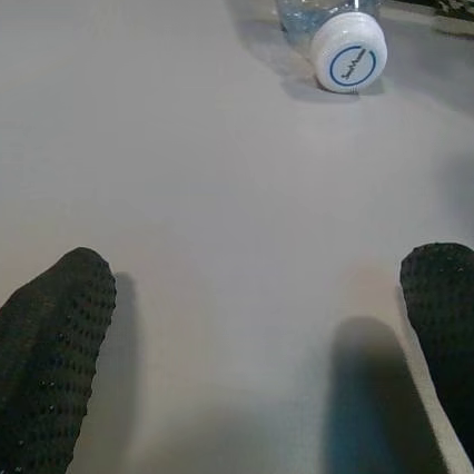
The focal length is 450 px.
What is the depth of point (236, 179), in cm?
14.0
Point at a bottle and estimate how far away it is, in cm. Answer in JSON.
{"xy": [328, 7], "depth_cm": 20.2}
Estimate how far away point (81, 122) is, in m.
0.154
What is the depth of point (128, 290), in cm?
10.6
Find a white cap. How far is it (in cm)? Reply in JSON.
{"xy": [347, 47], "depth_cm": 17.8}
